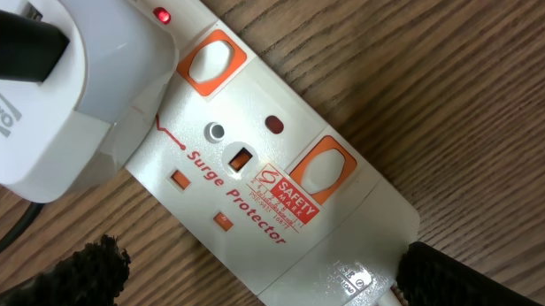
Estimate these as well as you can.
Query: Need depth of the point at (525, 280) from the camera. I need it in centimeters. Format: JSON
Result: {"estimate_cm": 12.0}
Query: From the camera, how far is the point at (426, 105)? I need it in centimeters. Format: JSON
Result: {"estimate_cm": 11.4}
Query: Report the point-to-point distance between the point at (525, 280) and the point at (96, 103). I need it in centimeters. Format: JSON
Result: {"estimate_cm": 17.0}
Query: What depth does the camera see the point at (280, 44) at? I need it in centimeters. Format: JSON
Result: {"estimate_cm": 11.8}
